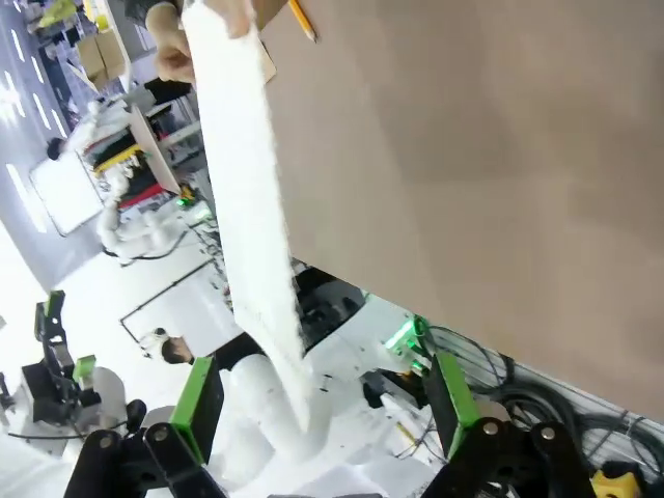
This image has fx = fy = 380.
Prompt: How far into the scene is the spot at (159, 190), counting from the camera, in m? Leave out the unit.
Response: 3.63

Prompt: Estimate the camera's range to the spot at (138, 336). Answer in m. Leave out the unit.
Response: 2.57

Prompt: how far is the spot at (183, 125) from the spot at (138, 336) in real life
Answer in m. Leave out the unit.
Response: 2.51

Prompt: Which has the larger depth value, the spot at (188, 230) or the spot at (441, 116)?
Response: spot at (188, 230)

Prompt: distance from camera to the spot at (571, 184), in m? Leave out the unit.
Response: 0.19

Prompt: From where the camera is, is the spot at (183, 125) the more distant one compared to the spot at (548, 296)?
Response: yep

